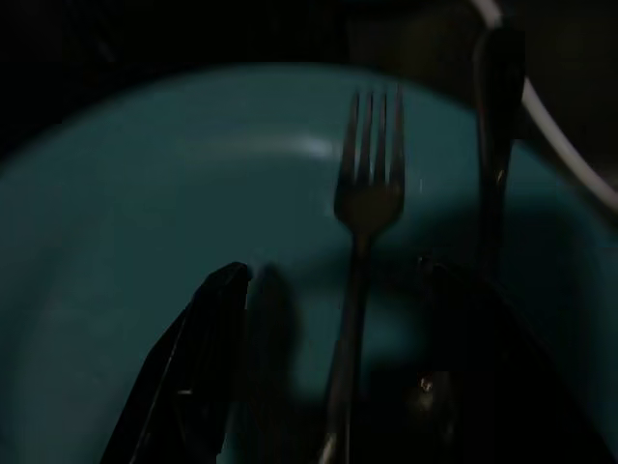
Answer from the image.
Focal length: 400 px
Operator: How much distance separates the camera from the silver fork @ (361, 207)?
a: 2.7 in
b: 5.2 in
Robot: b
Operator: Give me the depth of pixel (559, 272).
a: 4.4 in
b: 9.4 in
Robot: a
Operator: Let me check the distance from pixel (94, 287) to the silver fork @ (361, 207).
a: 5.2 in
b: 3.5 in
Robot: b
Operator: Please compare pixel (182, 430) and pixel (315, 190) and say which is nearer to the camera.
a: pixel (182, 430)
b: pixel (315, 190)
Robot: a
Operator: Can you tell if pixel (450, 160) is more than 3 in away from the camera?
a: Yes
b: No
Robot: a
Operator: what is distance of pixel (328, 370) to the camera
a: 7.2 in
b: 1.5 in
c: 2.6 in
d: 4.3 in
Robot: d
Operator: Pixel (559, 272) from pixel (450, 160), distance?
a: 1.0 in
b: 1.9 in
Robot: b
